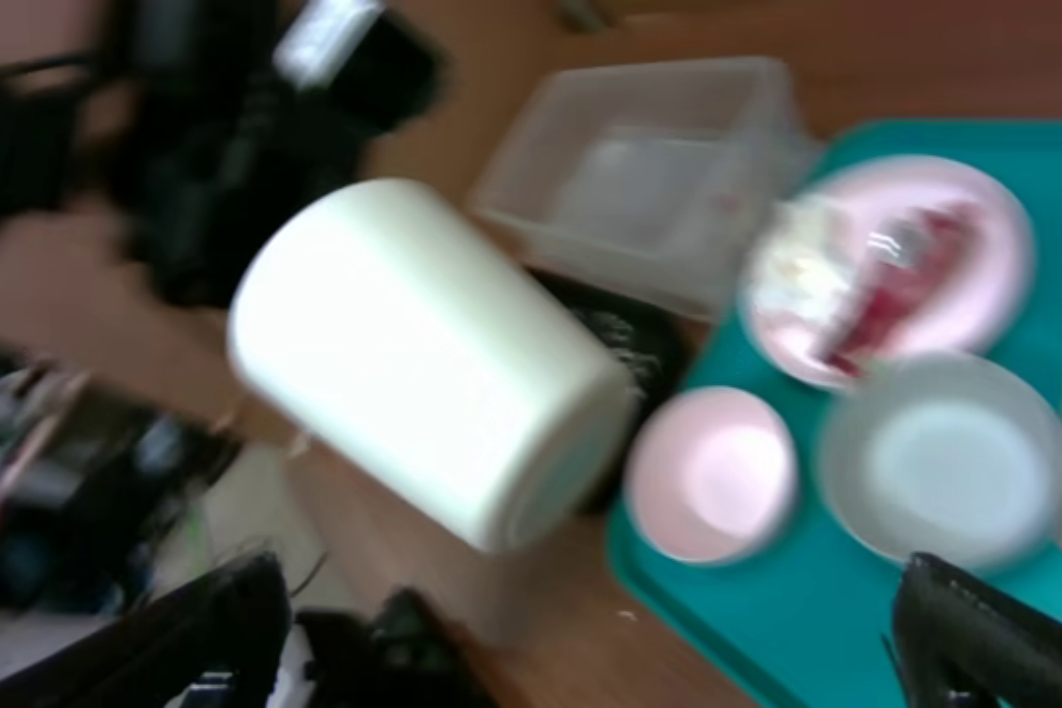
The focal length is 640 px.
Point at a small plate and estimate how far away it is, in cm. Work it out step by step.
Pixel: (714, 482)
Edge pixels: (712, 388), (712, 561)
Apparent size = 561 - 388 = 173 px
Physical size: about 11.6 cm
Depth = focal length * physical size / apparent size = 640 * 11.6 / 173 = 42.9 cm
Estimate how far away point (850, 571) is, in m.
0.38
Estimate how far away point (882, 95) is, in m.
0.54
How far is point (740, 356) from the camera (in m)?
0.51
